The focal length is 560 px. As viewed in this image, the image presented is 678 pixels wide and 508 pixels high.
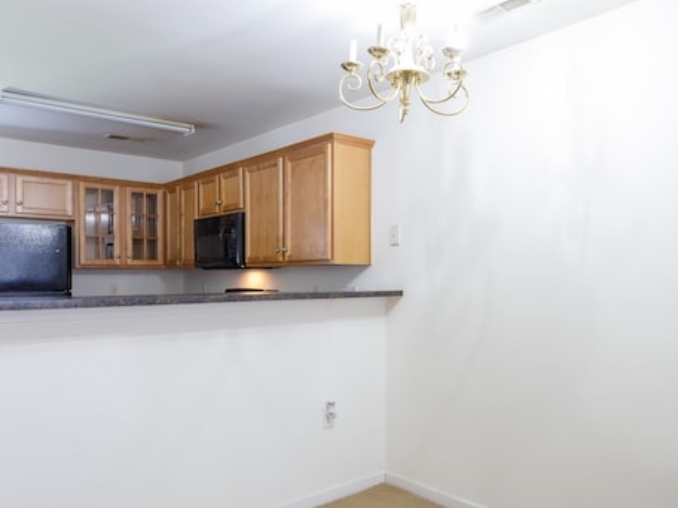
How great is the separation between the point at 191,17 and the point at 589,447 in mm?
2618

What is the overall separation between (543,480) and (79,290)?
4.36 meters

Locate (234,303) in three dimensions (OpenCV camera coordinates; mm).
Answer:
(-502, 243, 2753)

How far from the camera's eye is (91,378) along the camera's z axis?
236 cm

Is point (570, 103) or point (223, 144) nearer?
point (570, 103)

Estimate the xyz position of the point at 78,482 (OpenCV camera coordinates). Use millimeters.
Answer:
(-1053, 928, 2323)

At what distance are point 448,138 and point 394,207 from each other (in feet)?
1.82

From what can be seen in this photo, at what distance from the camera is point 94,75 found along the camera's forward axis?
11.0ft

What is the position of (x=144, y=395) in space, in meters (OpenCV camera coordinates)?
(-0.84, 0.62, 2.50)

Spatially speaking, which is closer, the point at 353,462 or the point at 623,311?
the point at 623,311

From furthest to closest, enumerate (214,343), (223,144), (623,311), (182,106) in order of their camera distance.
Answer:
(223,144) > (182,106) > (214,343) > (623,311)

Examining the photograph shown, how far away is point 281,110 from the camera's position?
13.2 ft

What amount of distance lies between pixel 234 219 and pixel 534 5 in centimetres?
264

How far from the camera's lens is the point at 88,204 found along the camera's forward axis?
16.6 feet

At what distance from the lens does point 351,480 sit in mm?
3223

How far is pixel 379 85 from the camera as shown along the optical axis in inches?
134

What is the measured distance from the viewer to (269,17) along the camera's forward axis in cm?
257

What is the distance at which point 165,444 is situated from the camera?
8.36 ft

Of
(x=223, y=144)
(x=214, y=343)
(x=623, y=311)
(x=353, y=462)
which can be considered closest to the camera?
(x=623, y=311)

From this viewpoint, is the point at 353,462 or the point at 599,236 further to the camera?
the point at 353,462

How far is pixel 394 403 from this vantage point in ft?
11.1

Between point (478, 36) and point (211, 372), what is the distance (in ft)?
6.71

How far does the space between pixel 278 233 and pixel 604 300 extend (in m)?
2.18
